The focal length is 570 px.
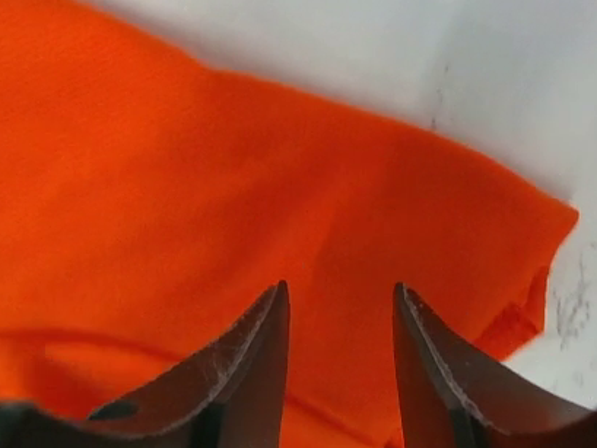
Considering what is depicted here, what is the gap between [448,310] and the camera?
0.569 feet

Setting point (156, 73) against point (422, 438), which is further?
point (156, 73)

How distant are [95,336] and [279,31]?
0.107 metres

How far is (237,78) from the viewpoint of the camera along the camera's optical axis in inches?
6.34

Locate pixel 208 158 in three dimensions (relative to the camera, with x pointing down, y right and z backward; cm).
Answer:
(-1.9, -2.5, -16.5)

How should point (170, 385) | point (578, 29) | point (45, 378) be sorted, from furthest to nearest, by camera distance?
1. point (45, 378)
2. point (578, 29)
3. point (170, 385)

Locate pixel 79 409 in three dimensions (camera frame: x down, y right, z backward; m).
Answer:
(0.059, -0.069, -0.186)

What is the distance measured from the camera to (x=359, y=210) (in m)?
0.169

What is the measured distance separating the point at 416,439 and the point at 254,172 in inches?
3.52

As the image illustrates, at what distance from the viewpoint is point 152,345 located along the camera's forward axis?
181 mm

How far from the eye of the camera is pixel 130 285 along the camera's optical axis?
175 mm

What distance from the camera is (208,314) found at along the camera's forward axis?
0.178 metres

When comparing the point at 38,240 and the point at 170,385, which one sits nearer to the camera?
the point at 170,385

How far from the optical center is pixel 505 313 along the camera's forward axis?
17.5cm

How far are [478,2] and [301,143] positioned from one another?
6.5cm

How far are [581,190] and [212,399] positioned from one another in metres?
0.141

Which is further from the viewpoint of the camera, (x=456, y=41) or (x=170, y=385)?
(x=456, y=41)

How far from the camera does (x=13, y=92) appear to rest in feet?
0.536

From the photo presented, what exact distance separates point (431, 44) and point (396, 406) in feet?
0.378

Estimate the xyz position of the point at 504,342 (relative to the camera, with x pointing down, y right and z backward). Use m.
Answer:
(0.038, 0.066, -0.178)

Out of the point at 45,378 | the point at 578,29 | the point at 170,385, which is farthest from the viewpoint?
the point at 45,378

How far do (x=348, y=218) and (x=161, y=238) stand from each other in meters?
0.055

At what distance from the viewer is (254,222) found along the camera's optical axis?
6.73 inches
